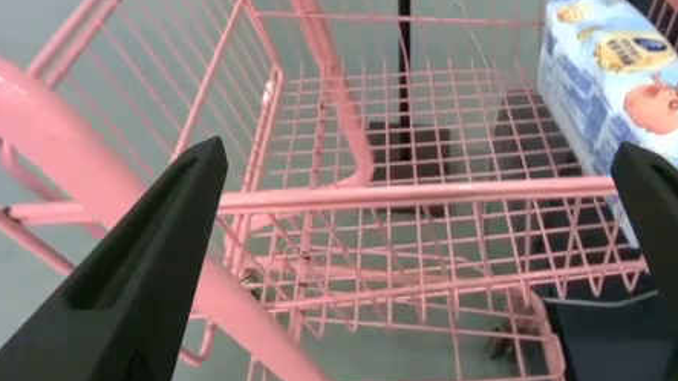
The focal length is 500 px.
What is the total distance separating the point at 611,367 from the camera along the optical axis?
2.554ft

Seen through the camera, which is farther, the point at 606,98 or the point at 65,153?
the point at 606,98

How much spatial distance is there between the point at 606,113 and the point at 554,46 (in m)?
0.09

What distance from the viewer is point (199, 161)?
4.82 inches

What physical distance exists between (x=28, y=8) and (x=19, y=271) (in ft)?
3.58

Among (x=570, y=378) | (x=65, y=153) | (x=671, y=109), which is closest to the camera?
(x=65, y=153)

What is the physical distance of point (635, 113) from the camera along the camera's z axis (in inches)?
12.64

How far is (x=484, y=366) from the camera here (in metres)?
0.81

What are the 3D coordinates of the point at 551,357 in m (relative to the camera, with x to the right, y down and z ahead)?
(0.332, 0.261, 0.772)

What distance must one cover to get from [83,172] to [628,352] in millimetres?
859

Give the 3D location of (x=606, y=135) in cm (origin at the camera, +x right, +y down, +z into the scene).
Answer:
(19.1, -3.9, 34.8)

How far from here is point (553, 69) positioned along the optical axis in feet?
1.38

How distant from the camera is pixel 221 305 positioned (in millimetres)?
269

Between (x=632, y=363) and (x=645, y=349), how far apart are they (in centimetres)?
3.6

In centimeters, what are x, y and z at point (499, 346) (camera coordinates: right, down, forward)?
(26.5, 25.9, 82.6)

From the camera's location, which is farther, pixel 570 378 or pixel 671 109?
pixel 570 378

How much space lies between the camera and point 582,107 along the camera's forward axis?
0.38 metres

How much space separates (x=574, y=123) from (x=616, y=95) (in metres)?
0.06

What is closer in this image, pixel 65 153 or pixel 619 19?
pixel 65 153

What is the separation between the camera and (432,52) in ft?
4.88

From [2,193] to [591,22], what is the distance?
4.201ft

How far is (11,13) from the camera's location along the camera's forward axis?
1721 millimetres

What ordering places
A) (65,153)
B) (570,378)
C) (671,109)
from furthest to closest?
1. (570,378)
2. (671,109)
3. (65,153)
